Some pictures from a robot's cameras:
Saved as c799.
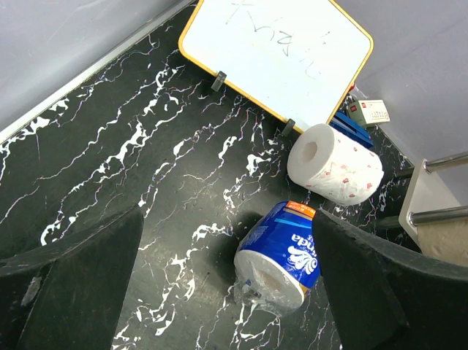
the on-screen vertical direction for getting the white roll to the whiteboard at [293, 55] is up
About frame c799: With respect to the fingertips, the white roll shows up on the right side of the frame.
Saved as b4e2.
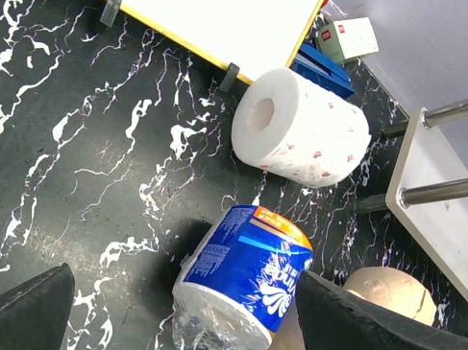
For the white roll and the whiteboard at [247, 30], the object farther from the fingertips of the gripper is the whiteboard.
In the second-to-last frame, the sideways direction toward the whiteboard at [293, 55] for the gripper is right.
